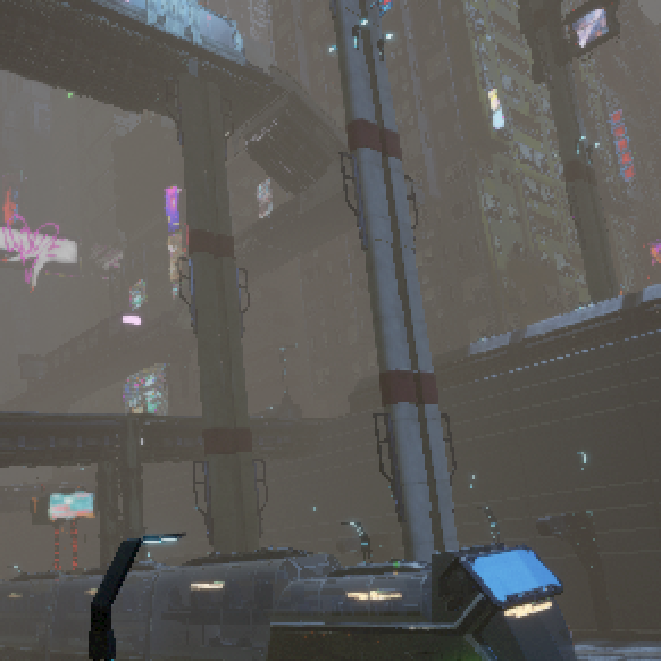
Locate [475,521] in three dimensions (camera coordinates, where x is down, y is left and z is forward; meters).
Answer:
(9.61, -7.33, 35.89)

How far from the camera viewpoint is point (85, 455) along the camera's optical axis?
115 feet

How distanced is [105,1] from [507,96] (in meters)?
34.8

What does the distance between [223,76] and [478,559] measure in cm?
3162

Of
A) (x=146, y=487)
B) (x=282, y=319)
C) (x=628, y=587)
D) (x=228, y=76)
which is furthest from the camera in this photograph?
(x=282, y=319)

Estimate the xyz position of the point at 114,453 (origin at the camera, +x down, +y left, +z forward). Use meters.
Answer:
(6.09, 10.55, 35.74)

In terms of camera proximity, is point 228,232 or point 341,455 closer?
point 228,232

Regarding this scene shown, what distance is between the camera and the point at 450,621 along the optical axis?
15014 mm

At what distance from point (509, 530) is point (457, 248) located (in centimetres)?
2421

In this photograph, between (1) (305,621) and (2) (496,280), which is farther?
(2) (496,280)

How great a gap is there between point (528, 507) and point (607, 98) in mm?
54903

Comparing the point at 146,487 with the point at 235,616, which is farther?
the point at 146,487

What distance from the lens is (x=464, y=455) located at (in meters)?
36.6

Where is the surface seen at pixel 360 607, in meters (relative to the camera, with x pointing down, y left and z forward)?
(7.87, -0.86, 20.23)

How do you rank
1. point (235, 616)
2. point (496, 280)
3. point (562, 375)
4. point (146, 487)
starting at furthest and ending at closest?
point (146, 487), point (496, 280), point (562, 375), point (235, 616)

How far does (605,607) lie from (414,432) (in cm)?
1421

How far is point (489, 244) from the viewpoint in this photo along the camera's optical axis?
5112cm

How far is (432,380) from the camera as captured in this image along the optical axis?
2430 cm

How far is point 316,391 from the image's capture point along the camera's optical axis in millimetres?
60187

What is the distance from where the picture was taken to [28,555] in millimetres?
76857

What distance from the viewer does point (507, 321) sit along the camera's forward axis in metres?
50.2

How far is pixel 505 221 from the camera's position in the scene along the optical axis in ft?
175

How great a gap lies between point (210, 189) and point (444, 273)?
22.1 meters
